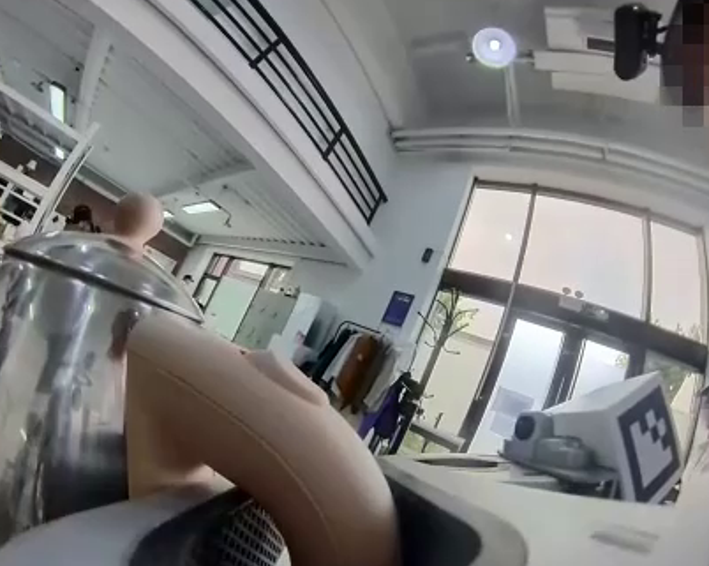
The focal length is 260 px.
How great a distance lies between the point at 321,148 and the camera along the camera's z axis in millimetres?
3240

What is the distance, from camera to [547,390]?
2.589 meters

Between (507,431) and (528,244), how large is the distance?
2.503m

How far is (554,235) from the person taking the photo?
3.411 metres

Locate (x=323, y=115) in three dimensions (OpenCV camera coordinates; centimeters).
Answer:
(-34.2, -209.3, 313.2)

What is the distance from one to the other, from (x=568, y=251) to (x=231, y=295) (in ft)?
19.939

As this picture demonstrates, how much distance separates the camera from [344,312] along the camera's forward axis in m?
3.849

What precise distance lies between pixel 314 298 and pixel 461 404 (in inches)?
90.81

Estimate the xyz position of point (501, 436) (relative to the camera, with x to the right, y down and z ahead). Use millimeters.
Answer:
(1741, 1680, 2549)

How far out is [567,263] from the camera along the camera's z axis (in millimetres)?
3166

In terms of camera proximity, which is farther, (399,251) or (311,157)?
(399,251)

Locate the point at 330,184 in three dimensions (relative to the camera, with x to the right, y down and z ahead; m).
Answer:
(-0.262, -1.152, 3.078)

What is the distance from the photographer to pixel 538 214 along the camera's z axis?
3.646m

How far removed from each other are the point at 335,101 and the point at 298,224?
1856mm

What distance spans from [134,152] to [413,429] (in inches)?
227.44

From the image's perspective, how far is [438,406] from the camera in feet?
9.683

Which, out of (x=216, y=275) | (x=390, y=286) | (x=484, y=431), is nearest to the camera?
(x=484, y=431)

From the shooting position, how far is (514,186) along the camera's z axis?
401.4 cm

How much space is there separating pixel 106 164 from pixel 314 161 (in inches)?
186.42

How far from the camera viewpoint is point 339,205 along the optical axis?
128.73 inches

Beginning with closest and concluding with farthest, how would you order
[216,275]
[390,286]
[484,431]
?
[484,431] < [390,286] < [216,275]

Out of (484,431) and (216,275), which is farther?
(216,275)
